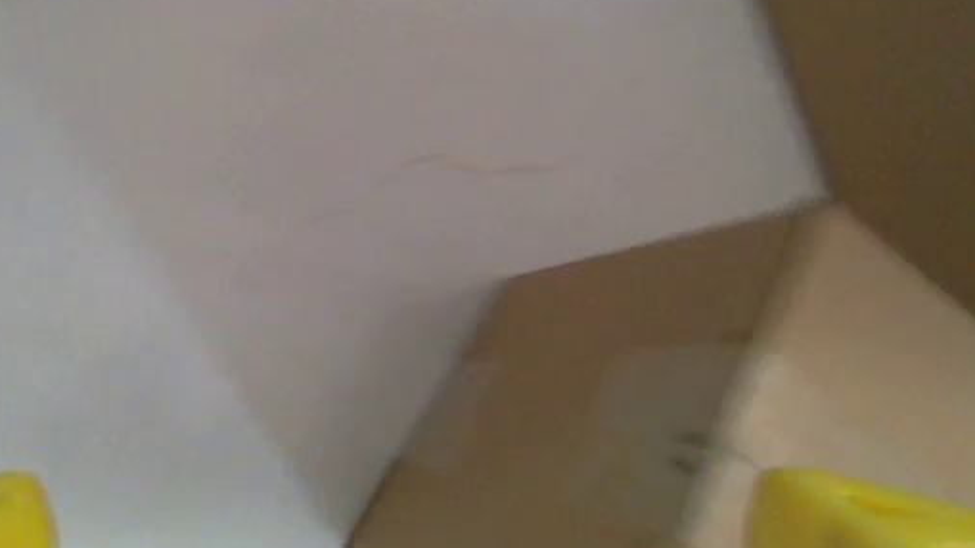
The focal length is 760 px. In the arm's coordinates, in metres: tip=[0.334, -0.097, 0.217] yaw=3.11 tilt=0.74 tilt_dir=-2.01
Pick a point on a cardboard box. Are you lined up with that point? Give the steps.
Cardboard box: pixel (527, 518)
Where the gripper would land if it went straight down: (216, 437)
Error right in the picture ≈ 0.067 m
Error up in the picture ≈ -0.018 m
Picture right, in the arm's axes = (cos(yaw), sin(yaw)) = (cos(3.11), sin(3.11)) = (-1.000, 0.032)
Picture up, in the arm's axes = (-sin(yaw), cos(yaw)) = (-0.032, -1.000)
Move = error right × picture right + error up × picture up = 0.067 × (-1.000, 0.032) + (-0.018) × (-0.032, -1.000) = (-0.066, 0.020) m
New position = tip + move = (0.334, -0.097) + (-0.066, 0.020) = (0.268, -0.077) m
Length of the move = √((-0.066)² + 0.020²) = 0.069 m
Lined up (within 0.02 m)? 0.069 ≥ 0.02, so no
